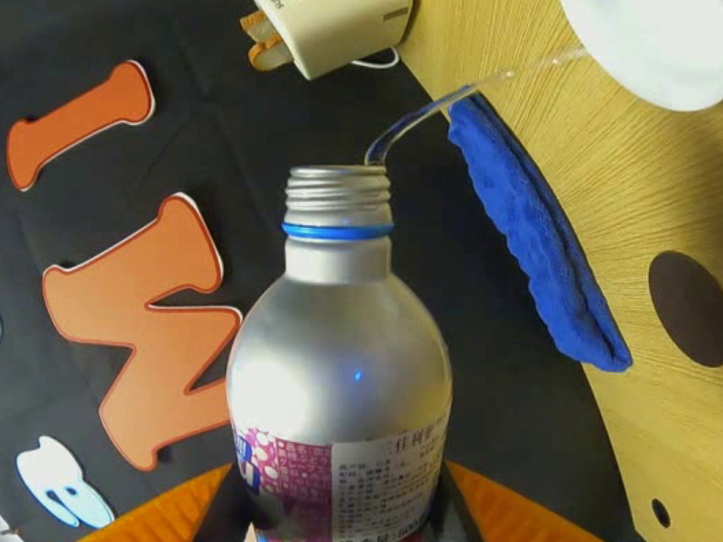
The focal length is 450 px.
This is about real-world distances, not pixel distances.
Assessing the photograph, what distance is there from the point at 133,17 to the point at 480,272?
0.691 m

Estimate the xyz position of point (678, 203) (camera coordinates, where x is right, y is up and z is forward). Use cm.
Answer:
(20.3, 5.1, 22.4)

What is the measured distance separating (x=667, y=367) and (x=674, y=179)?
0.208 m

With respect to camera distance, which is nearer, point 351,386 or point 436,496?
point 351,386

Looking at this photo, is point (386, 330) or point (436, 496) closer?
point (386, 330)

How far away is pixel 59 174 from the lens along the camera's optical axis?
59.0cm

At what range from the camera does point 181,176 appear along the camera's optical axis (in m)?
0.605

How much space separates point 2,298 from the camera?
61.1 cm

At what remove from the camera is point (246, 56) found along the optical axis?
0.560 m

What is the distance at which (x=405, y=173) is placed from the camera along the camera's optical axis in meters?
0.604

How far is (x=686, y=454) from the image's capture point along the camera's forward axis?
0.315m

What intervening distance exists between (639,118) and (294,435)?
10.92 inches

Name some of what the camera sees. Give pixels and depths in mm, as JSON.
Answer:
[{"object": "bottle", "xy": [339, 397], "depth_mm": 93}]

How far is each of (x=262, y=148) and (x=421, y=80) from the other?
269 millimetres

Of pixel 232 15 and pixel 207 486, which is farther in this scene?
pixel 232 15

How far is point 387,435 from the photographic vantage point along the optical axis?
0.095 m

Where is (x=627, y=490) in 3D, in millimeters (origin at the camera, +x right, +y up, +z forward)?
(421, -372, 505)

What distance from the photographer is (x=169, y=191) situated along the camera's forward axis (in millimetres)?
602
